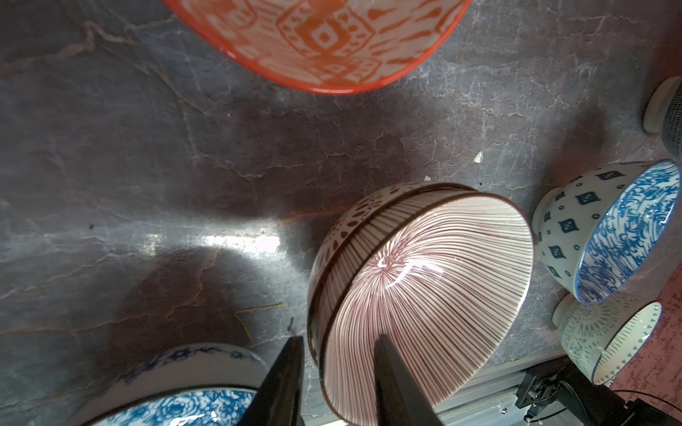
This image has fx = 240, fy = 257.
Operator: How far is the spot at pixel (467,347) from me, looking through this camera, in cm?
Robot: 13.7
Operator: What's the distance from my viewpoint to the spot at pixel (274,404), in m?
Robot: 0.063
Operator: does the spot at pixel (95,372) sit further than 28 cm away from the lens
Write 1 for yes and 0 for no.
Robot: 0
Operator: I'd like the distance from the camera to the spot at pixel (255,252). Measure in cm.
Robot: 14.3
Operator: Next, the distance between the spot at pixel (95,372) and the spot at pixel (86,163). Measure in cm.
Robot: 11.0
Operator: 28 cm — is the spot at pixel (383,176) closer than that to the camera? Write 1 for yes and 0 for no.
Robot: 1
